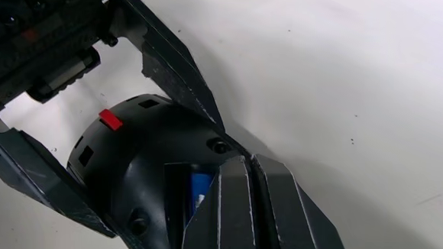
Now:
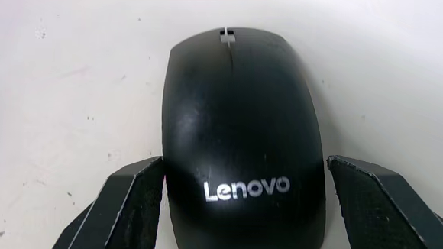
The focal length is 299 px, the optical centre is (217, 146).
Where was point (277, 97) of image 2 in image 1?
out of view
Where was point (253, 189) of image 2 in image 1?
out of view
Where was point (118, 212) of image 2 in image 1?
on the gripper
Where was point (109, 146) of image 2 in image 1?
out of view
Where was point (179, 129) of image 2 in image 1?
out of view
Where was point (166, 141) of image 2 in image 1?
out of view
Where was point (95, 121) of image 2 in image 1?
out of view
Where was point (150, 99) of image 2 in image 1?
out of view
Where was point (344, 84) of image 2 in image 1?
out of view
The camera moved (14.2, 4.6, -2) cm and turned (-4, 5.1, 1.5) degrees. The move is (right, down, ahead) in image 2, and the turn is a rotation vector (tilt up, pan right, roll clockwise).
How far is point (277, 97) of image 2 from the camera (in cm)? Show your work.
Same point in image 1: out of view, so can't triangulate
Estimated depth ~ 10.4 cm
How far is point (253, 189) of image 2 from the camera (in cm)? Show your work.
Same point in image 1: out of view, so can't triangulate
Estimated depth ~ 8.8 cm
